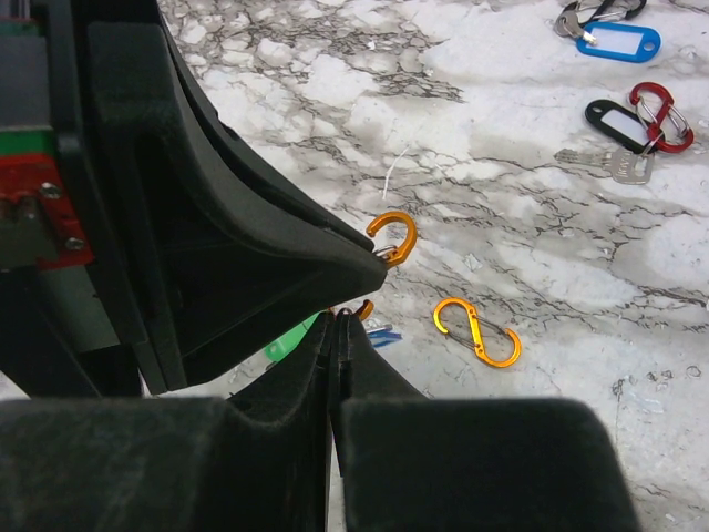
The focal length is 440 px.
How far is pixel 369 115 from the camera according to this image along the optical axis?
31.2 cm

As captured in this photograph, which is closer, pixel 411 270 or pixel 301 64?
pixel 411 270

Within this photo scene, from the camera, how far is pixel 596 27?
283 mm

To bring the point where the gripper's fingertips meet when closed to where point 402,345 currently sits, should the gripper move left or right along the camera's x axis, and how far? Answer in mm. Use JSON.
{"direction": "right", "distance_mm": 33}

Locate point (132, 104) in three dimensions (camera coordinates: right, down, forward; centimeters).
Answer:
(-2.9, -2.1, 5.5)

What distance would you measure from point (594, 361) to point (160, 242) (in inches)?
8.72

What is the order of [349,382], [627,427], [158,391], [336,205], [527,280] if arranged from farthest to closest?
[336,205] > [527,280] > [627,427] > [158,391] > [349,382]

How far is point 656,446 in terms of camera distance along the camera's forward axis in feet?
0.678

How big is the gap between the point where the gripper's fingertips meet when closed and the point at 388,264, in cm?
3.1

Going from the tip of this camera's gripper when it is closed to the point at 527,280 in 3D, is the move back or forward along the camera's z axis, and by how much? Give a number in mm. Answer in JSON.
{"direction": "forward", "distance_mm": 98}

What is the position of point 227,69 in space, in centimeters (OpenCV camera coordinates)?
(-10.9, -16.7, 36.4)

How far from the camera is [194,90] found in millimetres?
96

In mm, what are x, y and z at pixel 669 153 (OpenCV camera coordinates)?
(179, -65, 246)

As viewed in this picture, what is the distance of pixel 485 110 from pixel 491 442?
0.964 feet

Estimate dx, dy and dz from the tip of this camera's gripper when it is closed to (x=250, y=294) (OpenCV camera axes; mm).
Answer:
(-23, -11, -25)

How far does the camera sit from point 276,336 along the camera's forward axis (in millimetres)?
146

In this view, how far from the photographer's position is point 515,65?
11.63 inches

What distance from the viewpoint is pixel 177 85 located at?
0.208 feet

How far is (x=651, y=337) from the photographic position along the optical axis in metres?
0.222

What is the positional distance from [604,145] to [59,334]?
288mm

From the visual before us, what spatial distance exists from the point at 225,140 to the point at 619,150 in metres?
0.246

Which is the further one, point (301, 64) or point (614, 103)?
point (301, 64)

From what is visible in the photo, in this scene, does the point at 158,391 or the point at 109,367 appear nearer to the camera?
the point at 109,367

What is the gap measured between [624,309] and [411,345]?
0.115 meters

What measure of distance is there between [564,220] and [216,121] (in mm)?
215

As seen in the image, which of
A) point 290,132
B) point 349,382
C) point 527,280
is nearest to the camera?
point 349,382

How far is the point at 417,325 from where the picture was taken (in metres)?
0.255
